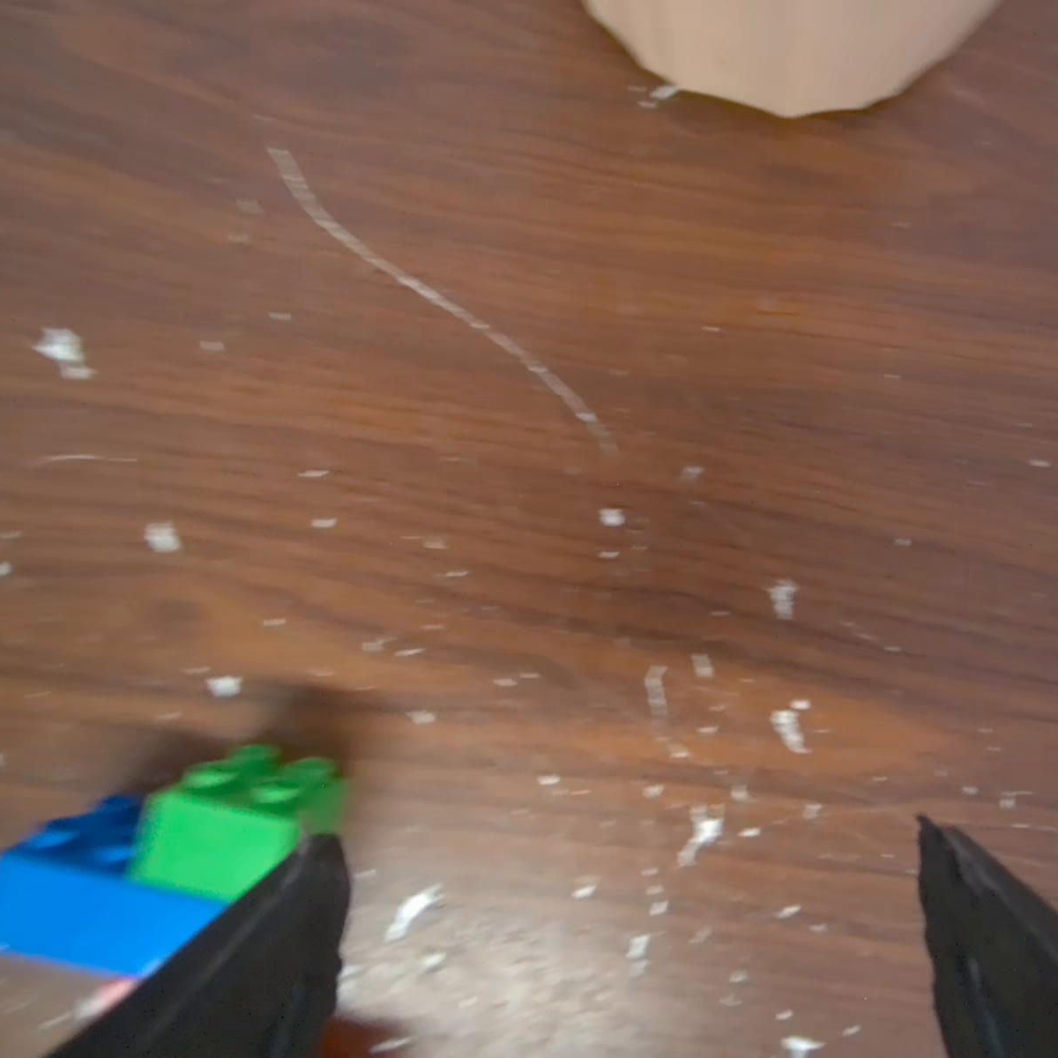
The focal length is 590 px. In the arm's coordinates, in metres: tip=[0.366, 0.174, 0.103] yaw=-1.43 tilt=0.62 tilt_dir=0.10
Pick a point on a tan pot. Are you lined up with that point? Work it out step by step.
Tan pot: pixel (778, 48)
Spot straight below the gripper: (610, 763)
Gap right in the picture ≈ 0.045 m
Gap up in the picture ≈ 0.187 m
Picture right, in the arm's axes = (cos(yaw), sin(yaw)) = (cos(-1.43), sin(-1.43)) = (0.140, -0.990)
Picture up, in the arm's axes = (-sin(yaw), cos(yaw)) = (0.990, 0.140)
Move = gap right * picture right + gap up * picture up = 0.045 * (0.140, -0.990) + 0.187 * (0.990, 0.140) = (0.191, -0.018) m
Target = tip + move = (0.366, 0.174) + (0.191, -0.018) = (0.557, 0.156) m
Distance to move = sqrt(0.191^2 + (-0.018)^2) = 0.192 m
Lined up (within 0.02 m)? 0.192 >= 0.02, so no
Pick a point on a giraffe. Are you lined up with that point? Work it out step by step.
Giraffe: pixel (143, 871)
Spot straight below the gripper: (610, 763)
Gap right in the picture ≈ -0.110 m
Gap up in the picture ≈ -0.017 m
Picture right, in the arm's axes = (cos(yaw), sin(yaw)) = (cos(-1.43), sin(-1.43)) = (0.140, -0.990)
Picture up, in the arm's axes = (-sin(yaw), cos(yaw)) = (0.990, 0.140)
Move = gap right * picture right + gap up * picture up = -0.110 * (0.140, -0.990) + (-0.017) * (0.990, 0.140) = (-0.032, 0.107) m
Target = tip + move = (0.366, 0.174) + (-0.032, 0.107) = (0.334, 0.281) m
Distance to move = sqrt((-0.032)^2 + 0.107^2) = 0.112 m
Lined up (within 0.02 m)? 0.112 >= 0.02, so no
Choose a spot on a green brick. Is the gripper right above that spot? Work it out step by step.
Green brick: pixel (227, 829)
Spot straight below the gripper: (610, 763)
Gap right in the picture ≈ -0.091 m
Gap up in the picture ≈ -0.008 m
Picture right, in the arm's axes = (cos(yaw), sin(yaw)) = (cos(-1.43), sin(-1.43)) = (0.140, -0.990)
Picture up, in the arm's axes = (-sin(yaw), cos(yaw)) = (0.990, 0.140)
Move = gap right * picture right + gap up * picture up = -0.091 * (0.140, -0.990) + (-0.008) * (0.990, 0.140) = (-0.021, 0.089) m
Target = tip + move = (0.366, 0.174) + (-0.021, 0.089) = (0.345, 0.263) m
Distance to move = sqrt((-0.021)^2 + 0.089^2) = 0.091 m
Lined up (within 0.02 m)? 0.091 >= 0.02, so no
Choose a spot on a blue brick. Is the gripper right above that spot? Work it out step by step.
Blue brick: pixel (82, 902)
Spot straight below the gripper: (610, 763)
Gap right in the picture ≈ -0.123 m
Gap up in the picture ≈ -0.023 m
Picture right, in the arm's axes = (cos(yaw), sin(yaw)) = (cos(-1.43), sin(-1.43)) = (0.140, -0.990)
Picture up, in the arm's axes = (-sin(yaw), cos(yaw)) = (0.990, 0.140)
Move = gap right * picture right + gap up * picture up = -0.123 * (0.140, -0.990) + (-0.023) * (0.990, 0.140) = (-0.040, 0.119) m
Target = tip + move = (0.366, 0.174) + (-0.040, 0.119) = (0.326, 0.293) m
Distance to move = sqrt((-0.040)^2 + 0.119^2) = 0.126 m
Lined up (within 0.02 m)? 0.126 >= 0.02, so no
